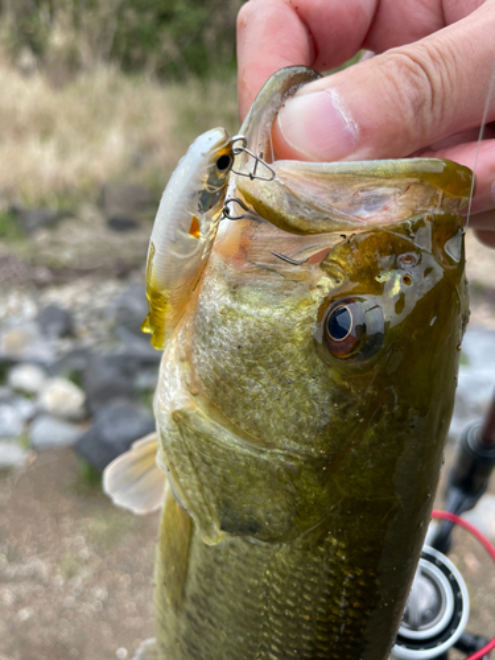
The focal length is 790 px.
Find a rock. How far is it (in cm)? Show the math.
Pixel: (114, 432)
Edges: (83, 457), (143, 408)
Size in the image = √((143 - 83)² + (457 - 408)²) = 77 px
Real size ≈ 18.9 cm
Depth = focal length × real size / size in the image = 790 × 18.9 / 77 = 193.9 cm
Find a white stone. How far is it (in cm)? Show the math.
Pixel: (62, 399)
Edges: (42, 388), (85, 412)
Size in the image = √((85 - 42)² + (412 - 388)²) = 49 px
Real size ≈ 13.1 cm
Depth = focal length × real size / size in the image = 790 × 13.1 / 49 = 211.2 cm
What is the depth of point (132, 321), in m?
2.551
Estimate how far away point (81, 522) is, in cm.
184.7
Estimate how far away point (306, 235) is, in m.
0.785
